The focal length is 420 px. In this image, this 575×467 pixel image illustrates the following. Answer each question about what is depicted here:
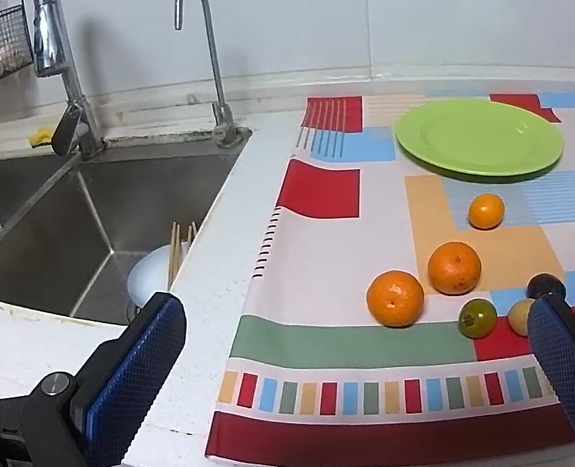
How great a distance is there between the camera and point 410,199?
412mm

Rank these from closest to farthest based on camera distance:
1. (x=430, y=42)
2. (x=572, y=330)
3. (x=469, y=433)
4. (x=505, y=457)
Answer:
(x=572, y=330)
(x=505, y=457)
(x=469, y=433)
(x=430, y=42)

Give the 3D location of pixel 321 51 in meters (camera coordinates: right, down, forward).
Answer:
(0.047, -0.280, 0.599)

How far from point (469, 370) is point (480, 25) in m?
0.52

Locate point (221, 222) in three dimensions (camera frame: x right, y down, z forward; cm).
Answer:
(-6.9, -1.0, 43.1)

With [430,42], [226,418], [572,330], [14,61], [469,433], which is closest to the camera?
[572,330]

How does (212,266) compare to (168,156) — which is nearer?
(212,266)

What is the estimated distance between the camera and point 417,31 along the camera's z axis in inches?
21.67

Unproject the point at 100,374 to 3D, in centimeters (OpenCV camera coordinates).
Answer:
(-4.0, 3.1, 7.9)

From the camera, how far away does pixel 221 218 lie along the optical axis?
17.18 inches

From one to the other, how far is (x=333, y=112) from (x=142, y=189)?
0.33m

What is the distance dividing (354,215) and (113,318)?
0.45 metres

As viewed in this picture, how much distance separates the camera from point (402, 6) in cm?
53.1

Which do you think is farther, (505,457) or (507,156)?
(507,156)

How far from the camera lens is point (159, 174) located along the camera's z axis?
2.076 ft

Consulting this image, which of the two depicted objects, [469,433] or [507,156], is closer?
[469,433]

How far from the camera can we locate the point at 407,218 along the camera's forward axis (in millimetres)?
388

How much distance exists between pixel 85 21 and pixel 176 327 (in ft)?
2.41

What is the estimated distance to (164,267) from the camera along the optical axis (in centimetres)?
58.8

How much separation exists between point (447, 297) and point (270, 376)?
146mm

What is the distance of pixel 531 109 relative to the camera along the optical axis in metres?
0.53

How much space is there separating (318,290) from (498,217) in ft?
0.58

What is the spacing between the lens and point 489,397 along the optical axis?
0.23m
